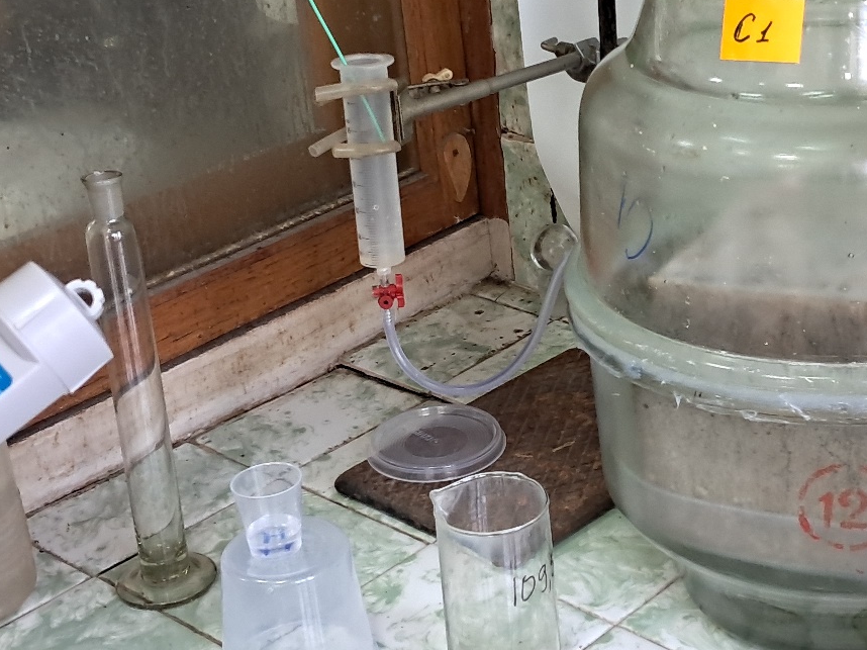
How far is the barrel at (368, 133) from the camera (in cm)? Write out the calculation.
Edges: (365, 53), (386, 269)
Real size ≈ 13.7 cm
Size in the image = √((386 − 365)² + (269 − 53)²) = 217 px
Focal length ≈ 1610 px
Distance from the camera = focal length × real size ÷ size in the image = 1610 × 13.7 ÷ 217 = 101.6 cm
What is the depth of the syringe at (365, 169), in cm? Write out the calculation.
Edges: (365, 53), (384, 268)
Real size ≈ 13.6 cm
Size in the image = √((384 − 365)² + (268 − 53)²) = 216 px
Distance from the camera = focal length × real size ÷ size in the image = 1610 × 13.6 ÷ 216 = 101.4 cm
